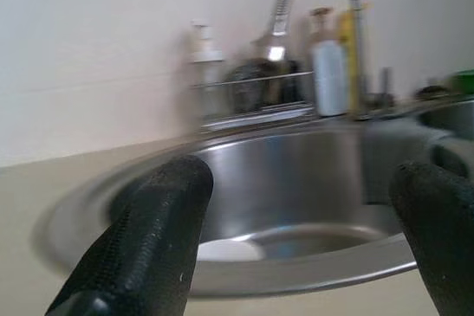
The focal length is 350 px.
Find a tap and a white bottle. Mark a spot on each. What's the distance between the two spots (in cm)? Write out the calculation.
Tap: at (272, 42), depth ≈ 42.0 cm
White bottle: at (326, 51), depth ≈ 63.7 cm
Difference in the image plane ≈ 10.2 cm
Depth difference = 63.7 - 42.0 = 21.7 cm
Total distance = sqrt(difference in the image plane^2 + depth difference^2) = sqrt(10.2^2 + 21.7^2) = 24.0 cm
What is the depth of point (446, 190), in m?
0.078
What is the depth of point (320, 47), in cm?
64.0
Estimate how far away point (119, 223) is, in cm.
6.6
